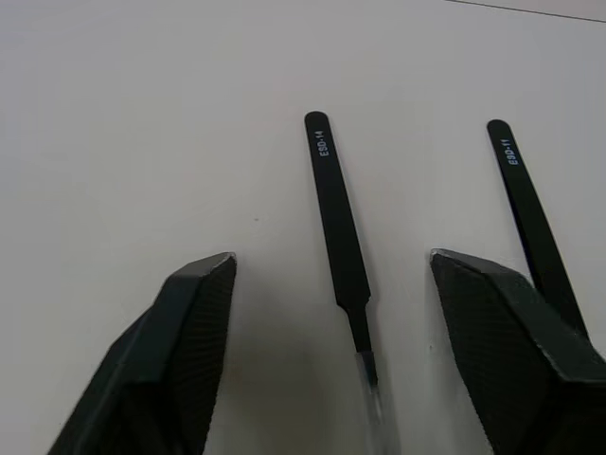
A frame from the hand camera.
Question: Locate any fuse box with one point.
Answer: Not in this picture

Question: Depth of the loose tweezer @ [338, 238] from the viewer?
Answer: 10.8 cm

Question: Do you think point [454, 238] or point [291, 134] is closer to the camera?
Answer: Point [454, 238]

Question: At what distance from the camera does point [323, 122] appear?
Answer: 13.4 cm

